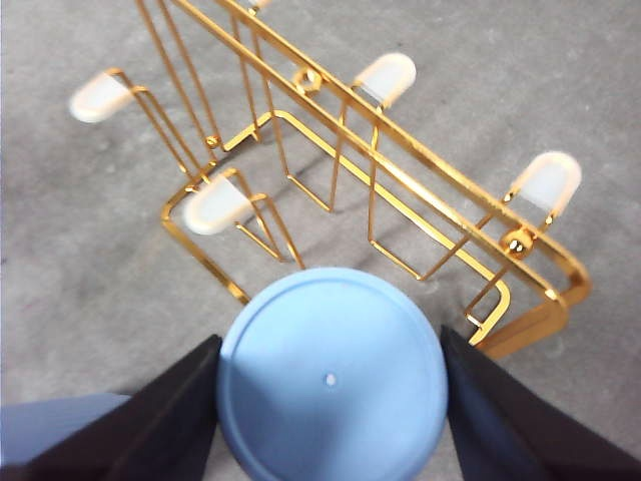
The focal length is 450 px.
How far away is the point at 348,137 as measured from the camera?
151 mm

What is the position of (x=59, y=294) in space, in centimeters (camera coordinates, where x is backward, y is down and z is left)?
(-31.8, 3.9, 18.8)

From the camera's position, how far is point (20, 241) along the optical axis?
33.5 cm

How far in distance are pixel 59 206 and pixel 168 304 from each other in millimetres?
121

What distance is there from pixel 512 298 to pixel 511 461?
246mm

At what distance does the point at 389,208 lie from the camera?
329 mm

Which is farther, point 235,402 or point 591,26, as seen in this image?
point 591,26

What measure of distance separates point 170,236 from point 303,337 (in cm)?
24.6

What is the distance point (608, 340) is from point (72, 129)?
1.387ft

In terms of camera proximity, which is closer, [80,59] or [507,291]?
[507,291]

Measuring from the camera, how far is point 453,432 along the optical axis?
3.70 inches

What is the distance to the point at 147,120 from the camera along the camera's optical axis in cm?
36.9

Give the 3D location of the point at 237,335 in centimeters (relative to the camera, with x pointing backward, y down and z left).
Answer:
(-11.1, 2.4, 2.2)

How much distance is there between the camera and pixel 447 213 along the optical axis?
13.6cm

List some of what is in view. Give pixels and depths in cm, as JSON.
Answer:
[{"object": "prong", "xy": [221, 204], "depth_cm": 17.7}]

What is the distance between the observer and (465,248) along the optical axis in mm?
314

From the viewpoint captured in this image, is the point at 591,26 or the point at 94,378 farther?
the point at 591,26

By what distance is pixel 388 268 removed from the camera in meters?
0.313
